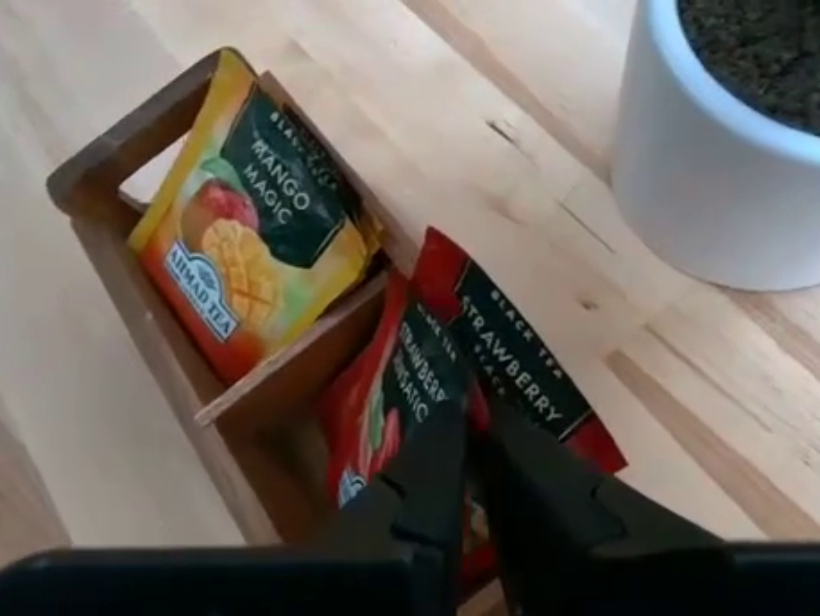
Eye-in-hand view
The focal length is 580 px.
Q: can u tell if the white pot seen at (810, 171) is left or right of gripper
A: Right
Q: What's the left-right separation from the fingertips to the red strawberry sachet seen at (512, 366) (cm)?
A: Right 0.7cm
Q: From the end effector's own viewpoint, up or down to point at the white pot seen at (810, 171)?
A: Up
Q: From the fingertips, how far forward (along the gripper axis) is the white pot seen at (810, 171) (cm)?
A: Approx. 2.2cm
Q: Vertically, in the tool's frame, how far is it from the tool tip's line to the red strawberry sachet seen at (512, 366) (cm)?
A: Up 1.0cm
